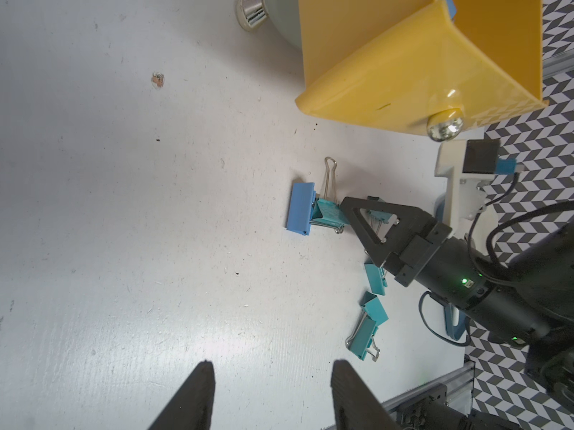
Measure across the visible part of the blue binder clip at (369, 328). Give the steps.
True span: about 8.1 cm
Opposite edges: (358, 357), (380, 303)
Apparent span = sqrt((380 - 358)^2 + (357 - 303)^2) = 58 px
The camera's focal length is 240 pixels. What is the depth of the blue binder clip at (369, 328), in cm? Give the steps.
Depth = focal length * true span / apparent span = 240 * 8.1 / 58 = 33.5 cm
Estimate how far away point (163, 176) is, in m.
0.199
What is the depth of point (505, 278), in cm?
22.2
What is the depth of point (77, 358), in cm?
16.9
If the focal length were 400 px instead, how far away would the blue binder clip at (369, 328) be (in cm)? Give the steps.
Depth = focal length * true span / apparent span = 400 * 8.1 / 58 = 55.9 cm
